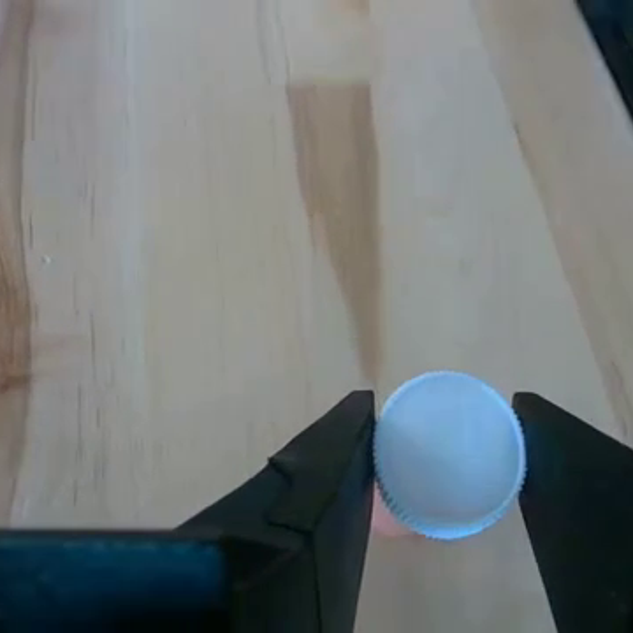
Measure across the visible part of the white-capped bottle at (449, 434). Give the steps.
True size ≈ 2.6 cm
Endpoints: (447, 540), (451, 372)
Size in pixels = √((451 − 447)² + (540 − 372)²) = 168 px
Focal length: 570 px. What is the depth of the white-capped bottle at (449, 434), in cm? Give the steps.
Distance = focal length × true size ÷ size in pixels = 570 × 2.6 ÷ 168 = 8.8 cm
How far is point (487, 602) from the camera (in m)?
0.15
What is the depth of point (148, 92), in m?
0.20
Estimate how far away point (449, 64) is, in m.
0.22
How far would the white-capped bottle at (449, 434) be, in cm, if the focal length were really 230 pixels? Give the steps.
Distance = focal length × true size ÷ size in pixels = 230 × 2.6 ÷ 168 = 3.6 cm
